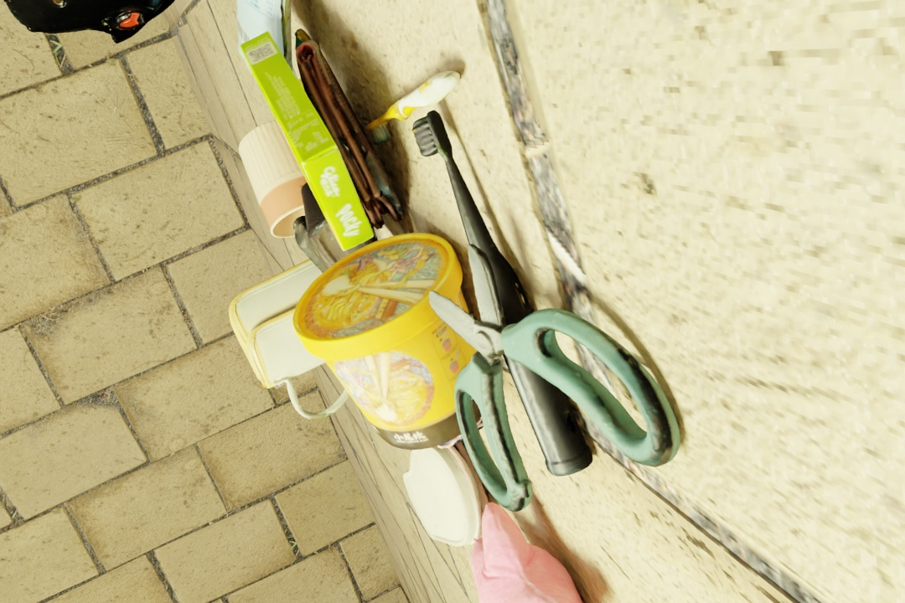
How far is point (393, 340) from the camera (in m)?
0.479
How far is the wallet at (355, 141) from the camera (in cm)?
56.6
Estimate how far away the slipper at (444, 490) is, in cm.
78.6
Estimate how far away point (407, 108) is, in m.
0.455
